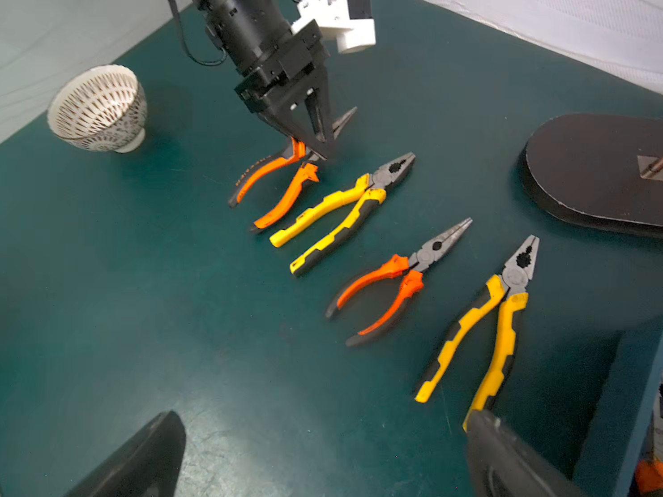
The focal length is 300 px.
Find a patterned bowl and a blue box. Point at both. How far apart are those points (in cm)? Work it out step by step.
Patterned bowl: at (99, 109), depth ≈ 41.7 cm
Blue box: at (645, 371), depth ≈ 19.6 cm
Gap in the image plane ≈ 57.9 cm
Depth gap = 41.7 - 19.6 = 22.1 cm
Distance = √(gap in the image plane² + depth gap²) = √(57.9² + 22.1²) = 62.0 cm
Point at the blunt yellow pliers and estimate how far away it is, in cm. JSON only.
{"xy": [323, 208], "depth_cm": 33.2}
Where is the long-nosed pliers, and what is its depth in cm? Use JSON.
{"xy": [412, 284], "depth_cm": 28.2}
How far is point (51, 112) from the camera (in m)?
0.372
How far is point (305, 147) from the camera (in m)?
0.342
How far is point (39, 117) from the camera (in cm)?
47.3
